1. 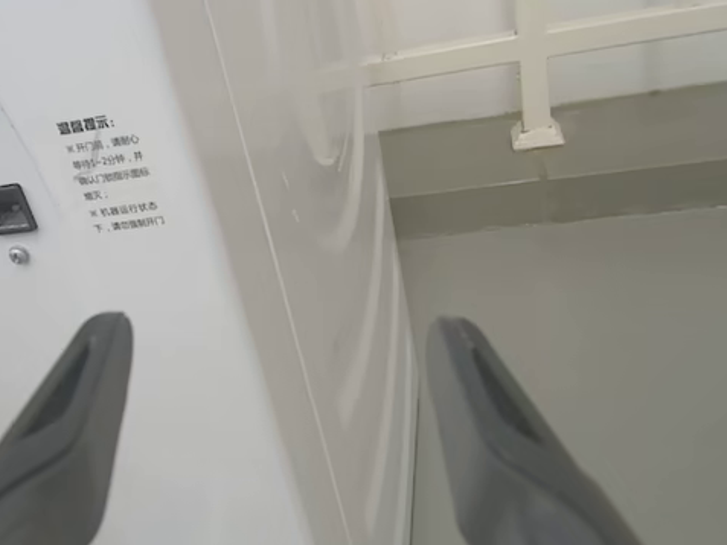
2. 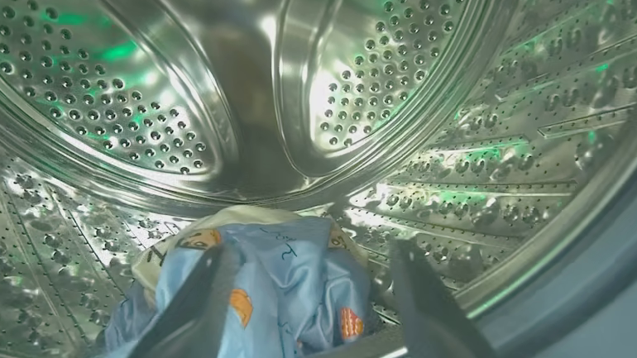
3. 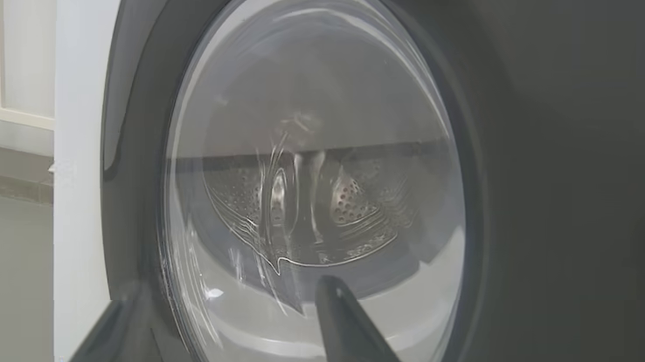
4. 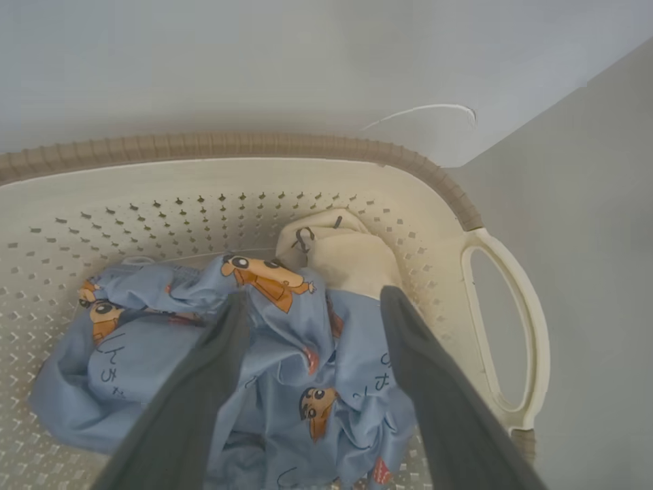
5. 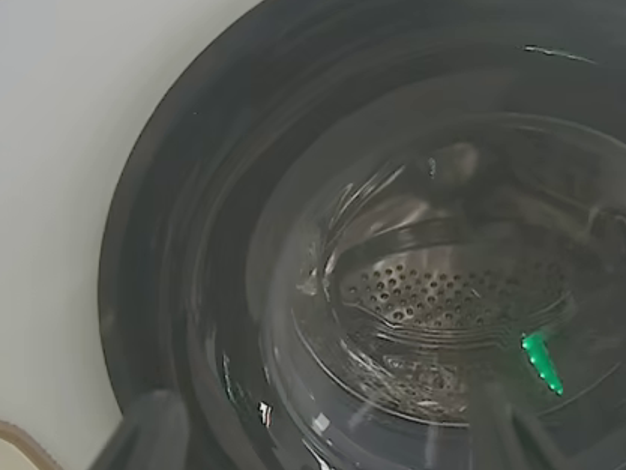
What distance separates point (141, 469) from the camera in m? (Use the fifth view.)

0.087

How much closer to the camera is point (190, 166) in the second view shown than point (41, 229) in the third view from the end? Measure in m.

0.676

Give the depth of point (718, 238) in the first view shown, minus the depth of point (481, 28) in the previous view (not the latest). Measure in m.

0.879

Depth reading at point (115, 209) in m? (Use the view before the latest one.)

0.188

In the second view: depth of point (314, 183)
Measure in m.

0.451

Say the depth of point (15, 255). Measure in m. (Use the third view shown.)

0.934

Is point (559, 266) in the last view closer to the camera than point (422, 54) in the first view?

yes

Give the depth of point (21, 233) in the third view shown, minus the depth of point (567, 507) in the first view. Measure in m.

0.957

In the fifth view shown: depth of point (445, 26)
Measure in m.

0.392

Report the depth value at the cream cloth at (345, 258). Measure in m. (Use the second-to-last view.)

0.226

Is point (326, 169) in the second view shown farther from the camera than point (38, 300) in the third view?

no

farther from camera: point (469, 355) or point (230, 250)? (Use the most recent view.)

point (469, 355)

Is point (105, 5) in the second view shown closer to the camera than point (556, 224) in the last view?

yes

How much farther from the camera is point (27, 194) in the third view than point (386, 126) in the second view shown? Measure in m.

0.802

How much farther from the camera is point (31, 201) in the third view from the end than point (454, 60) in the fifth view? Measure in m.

0.821

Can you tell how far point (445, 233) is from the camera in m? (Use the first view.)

1.178

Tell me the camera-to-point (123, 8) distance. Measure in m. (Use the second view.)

0.356

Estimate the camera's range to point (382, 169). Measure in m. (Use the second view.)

0.420

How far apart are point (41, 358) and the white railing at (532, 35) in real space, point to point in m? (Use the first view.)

0.978

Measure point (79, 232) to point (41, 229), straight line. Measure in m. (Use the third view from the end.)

0.796

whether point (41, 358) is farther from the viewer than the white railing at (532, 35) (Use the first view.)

no

